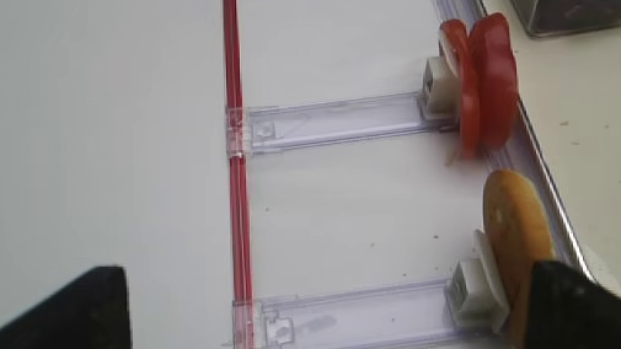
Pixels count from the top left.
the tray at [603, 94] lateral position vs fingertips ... right 18.9 centimeters
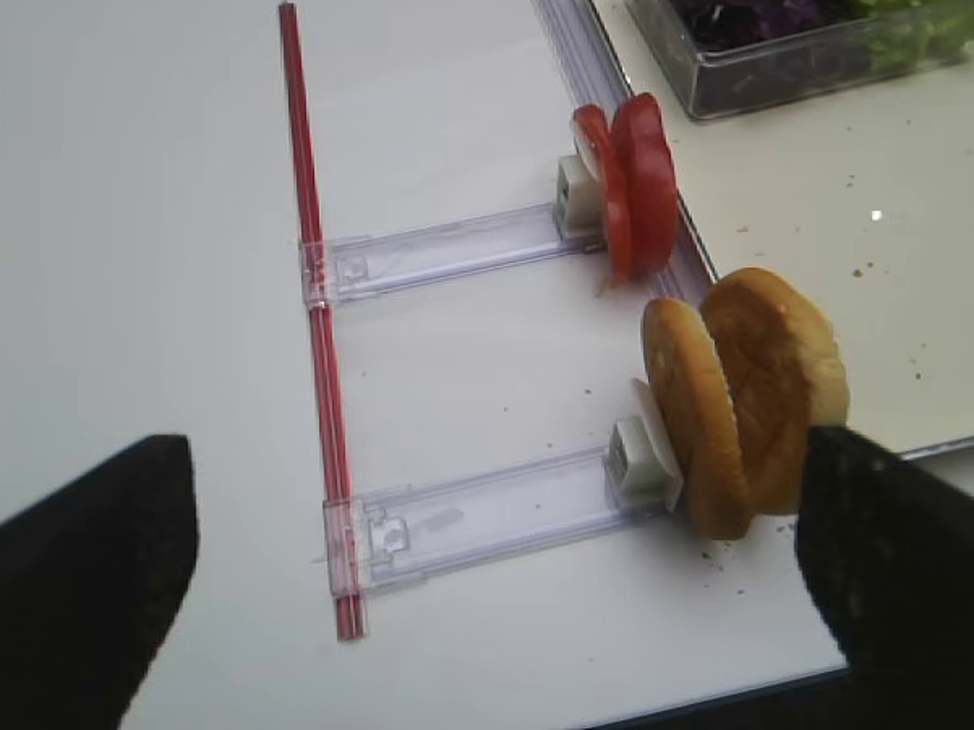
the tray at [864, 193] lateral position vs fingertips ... right 19.1 centimeters
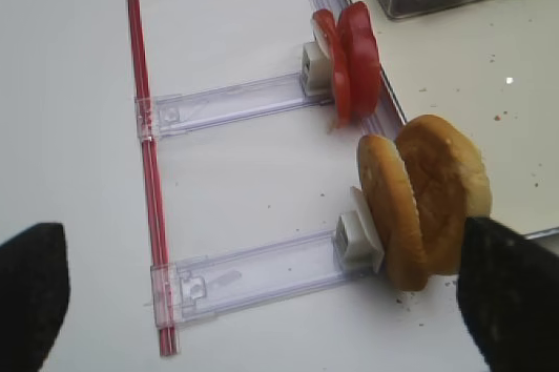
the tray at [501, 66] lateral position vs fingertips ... right 19.1 centimeters
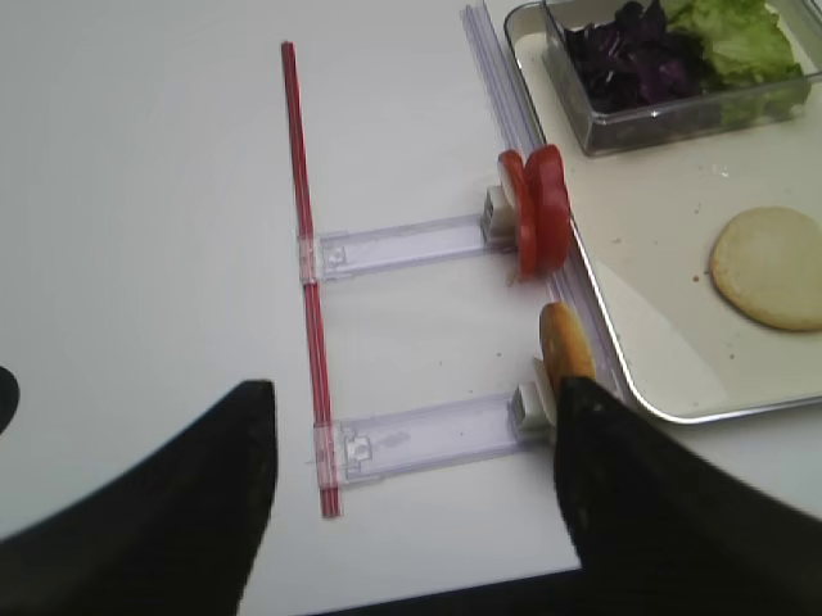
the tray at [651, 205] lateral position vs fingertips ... right 17.4 centimeters
